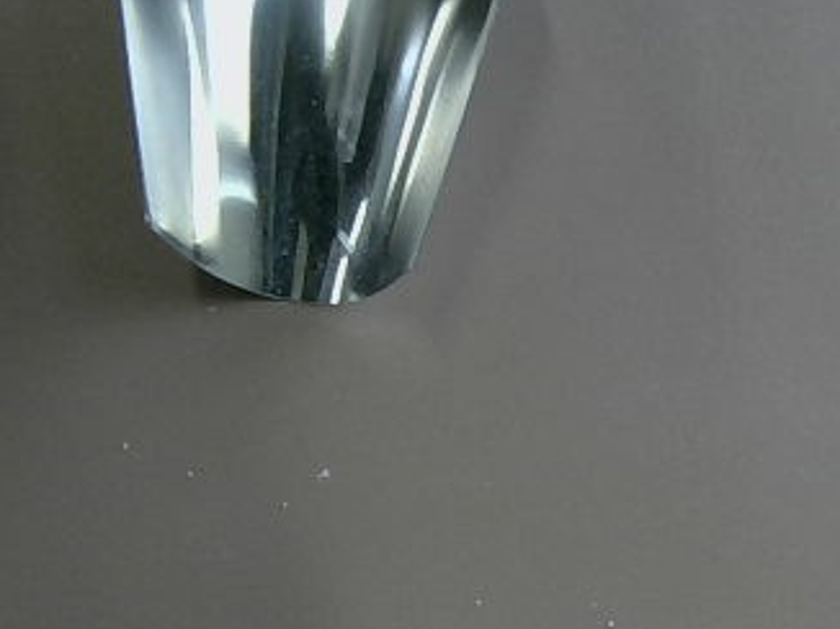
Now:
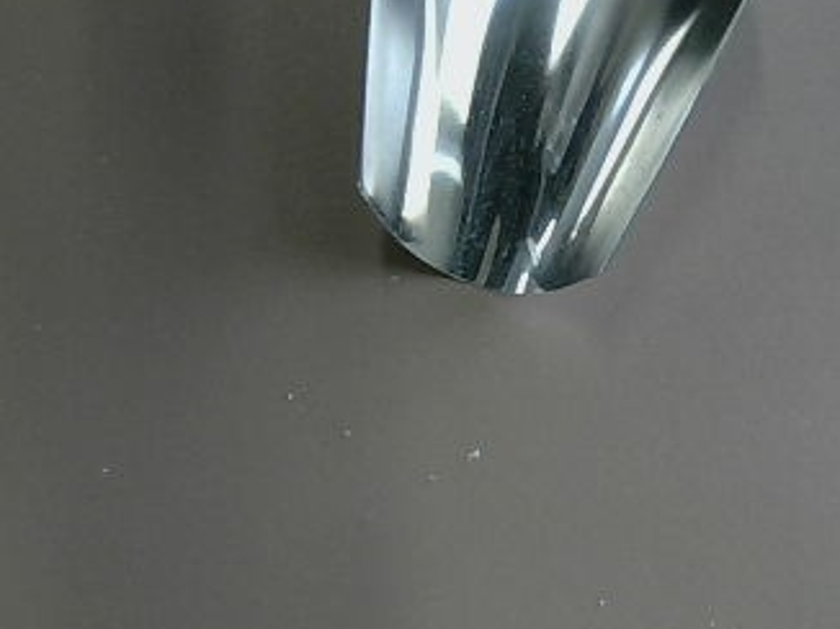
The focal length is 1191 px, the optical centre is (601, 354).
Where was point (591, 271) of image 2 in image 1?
[403, 267]
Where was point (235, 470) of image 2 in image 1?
[80, 530]
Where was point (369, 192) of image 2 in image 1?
[162, 224]
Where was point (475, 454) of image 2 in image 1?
[324, 474]
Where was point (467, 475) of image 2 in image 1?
[319, 496]
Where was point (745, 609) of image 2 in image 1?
[624, 582]
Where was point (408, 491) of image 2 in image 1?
[261, 521]
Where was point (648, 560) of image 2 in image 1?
[517, 550]
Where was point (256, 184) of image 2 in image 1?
[52, 235]
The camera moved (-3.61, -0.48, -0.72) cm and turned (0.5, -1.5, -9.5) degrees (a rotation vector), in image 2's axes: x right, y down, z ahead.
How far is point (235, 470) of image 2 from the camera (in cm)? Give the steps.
Same point in image 1: (80, 530)
Lens distortion: small
With the camera's turn undone = (80, 530) rotated by (-0.5, 1.5, 9.5) degrees = (94, 454)
Disparity in x = 94 - 235 = -141 px
Pixels from centre = 94 - 601 = -507 px
Depth = (focal length * move right - pixels from centre * move ahead) / disparity = (1191 * (-3.61) - (-507) * (-0.72)) / (-141) = (-4299.51 - 365.04) / (-141) = -4664.55 / (-141) = 33.1 cm
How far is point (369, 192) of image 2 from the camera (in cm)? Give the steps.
Same point in image 1: (162, 224)
Lens distortion: small
With the camera's turn undone = (162, 224) rotated by (-0.5, 1.5, 9.5) degrees = (224, 168)
Disparity in x = 224 - 369 = -145 px
Pixels from centre = 224 - 601 = -377 px
Depth = (focal length * move right - pixels from centre * move ahead) / disparity = (1191 * (-3.61) - (-377) * (-0.72)) / (-145) = (-4299.51 - 271.44) / (-145) = -4570.95 / (-145) = 31.5 cm
